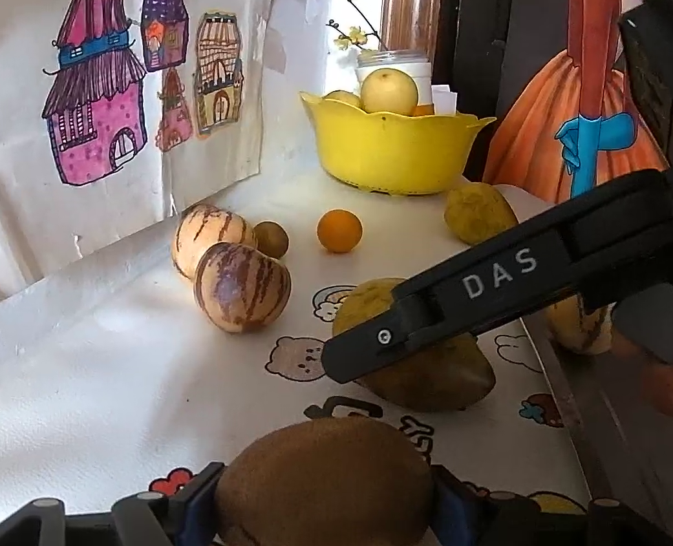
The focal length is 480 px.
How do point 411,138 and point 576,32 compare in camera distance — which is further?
point 576,32

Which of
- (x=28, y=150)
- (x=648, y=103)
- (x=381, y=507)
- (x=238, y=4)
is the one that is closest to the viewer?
(x=381, y=507)

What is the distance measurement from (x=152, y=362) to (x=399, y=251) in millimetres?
218

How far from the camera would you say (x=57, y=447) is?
0.16 m

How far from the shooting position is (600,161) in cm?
93.7

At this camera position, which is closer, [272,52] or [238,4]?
[238,4]

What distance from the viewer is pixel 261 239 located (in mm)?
330

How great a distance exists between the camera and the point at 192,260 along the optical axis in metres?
0.26

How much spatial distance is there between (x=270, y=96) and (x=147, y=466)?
39.9 centimetres

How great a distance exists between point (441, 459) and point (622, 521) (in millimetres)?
107

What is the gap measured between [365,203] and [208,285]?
27.5 centimetres

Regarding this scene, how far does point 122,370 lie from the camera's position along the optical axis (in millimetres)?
206

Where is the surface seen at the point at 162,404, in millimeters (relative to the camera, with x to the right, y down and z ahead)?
(-75, 54, 190)

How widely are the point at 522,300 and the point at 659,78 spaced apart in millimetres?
96

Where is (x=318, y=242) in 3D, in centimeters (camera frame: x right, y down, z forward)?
(-1.4, -2.4, 37.4)

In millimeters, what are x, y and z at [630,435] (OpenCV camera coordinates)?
(146, 73, 194)

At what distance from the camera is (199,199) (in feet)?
1.15

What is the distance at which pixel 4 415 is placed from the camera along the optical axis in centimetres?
16.5

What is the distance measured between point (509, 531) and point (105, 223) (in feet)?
0.81

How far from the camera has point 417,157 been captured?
1.534 ft

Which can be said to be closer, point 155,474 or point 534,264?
point 534,264

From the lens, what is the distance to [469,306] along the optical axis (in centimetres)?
12.4

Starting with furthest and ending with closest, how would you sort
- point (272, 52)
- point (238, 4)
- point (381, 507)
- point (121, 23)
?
point (272, 52), point (238, 4), point (121, 23), point (381, 507)
